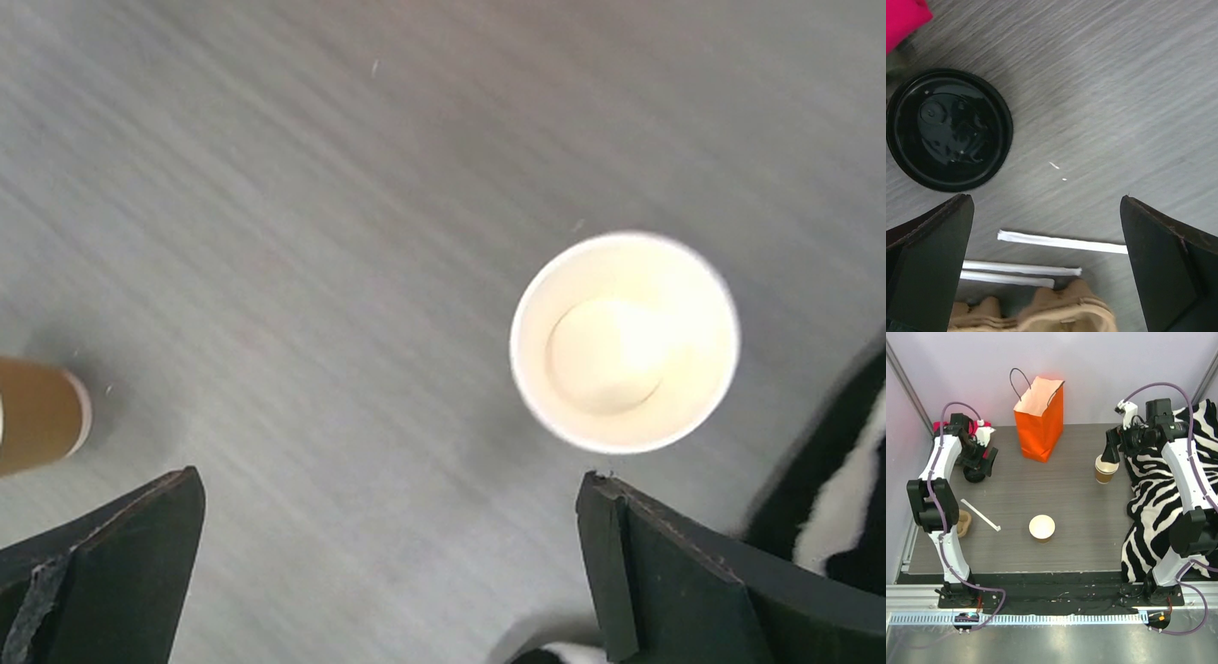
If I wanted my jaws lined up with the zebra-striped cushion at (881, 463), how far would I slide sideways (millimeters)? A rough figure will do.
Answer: Right by 221 millimeters
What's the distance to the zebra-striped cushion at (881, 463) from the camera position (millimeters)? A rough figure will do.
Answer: About 303 millimeters
